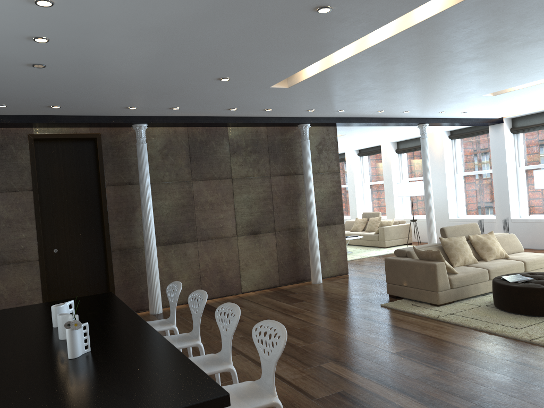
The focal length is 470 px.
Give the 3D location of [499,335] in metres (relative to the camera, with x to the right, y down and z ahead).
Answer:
(2.35, 1.36, 4.88)

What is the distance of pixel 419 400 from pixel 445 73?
4081mm

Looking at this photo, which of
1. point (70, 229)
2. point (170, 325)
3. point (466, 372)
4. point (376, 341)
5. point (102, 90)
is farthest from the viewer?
point (70, 229)

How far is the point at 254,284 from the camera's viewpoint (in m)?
8.28

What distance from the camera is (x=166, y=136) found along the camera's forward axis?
763cm

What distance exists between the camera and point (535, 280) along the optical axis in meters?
5.66

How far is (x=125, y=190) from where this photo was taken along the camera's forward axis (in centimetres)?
731

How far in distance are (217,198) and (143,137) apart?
5.29 feet

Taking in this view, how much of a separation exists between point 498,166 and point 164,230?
26.1 feet

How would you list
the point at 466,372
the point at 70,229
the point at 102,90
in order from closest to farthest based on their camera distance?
the point at 466,372 → the point at 102,90 → the point at 70,229

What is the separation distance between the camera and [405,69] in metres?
5.56

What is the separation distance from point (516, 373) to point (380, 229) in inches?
349

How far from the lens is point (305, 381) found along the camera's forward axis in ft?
13.4

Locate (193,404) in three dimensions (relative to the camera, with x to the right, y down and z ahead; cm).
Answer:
(-35, 89, 210)

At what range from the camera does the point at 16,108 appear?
231 inches

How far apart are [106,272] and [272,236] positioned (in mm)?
2869

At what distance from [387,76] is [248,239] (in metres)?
3.76

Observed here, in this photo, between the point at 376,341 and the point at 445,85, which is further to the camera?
the point at 445,85

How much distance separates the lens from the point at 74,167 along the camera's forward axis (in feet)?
23.6

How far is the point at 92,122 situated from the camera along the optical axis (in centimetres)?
670

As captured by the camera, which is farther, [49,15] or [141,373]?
[49,15]

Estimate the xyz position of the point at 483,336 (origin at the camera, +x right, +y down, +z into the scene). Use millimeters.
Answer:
(2191, 1375, 4889)

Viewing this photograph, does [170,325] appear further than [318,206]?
No
